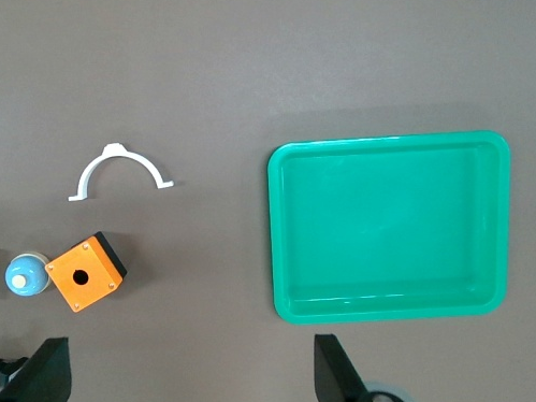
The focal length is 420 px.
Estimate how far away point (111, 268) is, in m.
0.57
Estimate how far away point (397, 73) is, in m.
0.57
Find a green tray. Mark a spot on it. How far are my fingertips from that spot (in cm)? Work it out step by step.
Where the fingertips would meet: at (192, 343), depth ~ 16.4 cm
Green tray: at (390, 225), depth ~ 60.6 cm
Forward = object depth - fingertip depth = 60.6 - 16.4 = 44.2 cm
Right of the fingertips ~ 26.1 cm
Down from the fingertips ~ -1.1 cm
Straight-line distance = sqrt(forward**2 + right**2 + down**2) = sqrt(44.2**2 + 26.1**2 + (-1.1)**2) = 51.3 cm
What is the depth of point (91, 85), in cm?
58.8
